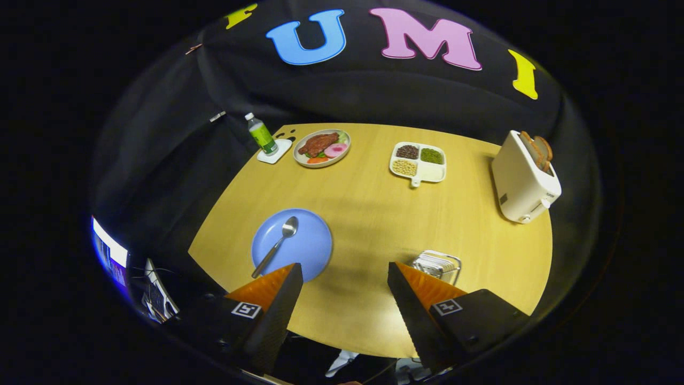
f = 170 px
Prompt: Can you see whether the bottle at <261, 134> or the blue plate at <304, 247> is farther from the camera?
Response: the bottle

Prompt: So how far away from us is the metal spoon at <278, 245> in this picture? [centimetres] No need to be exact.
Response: 38 centimetres

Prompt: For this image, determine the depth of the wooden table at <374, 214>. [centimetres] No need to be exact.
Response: 40 centimetres

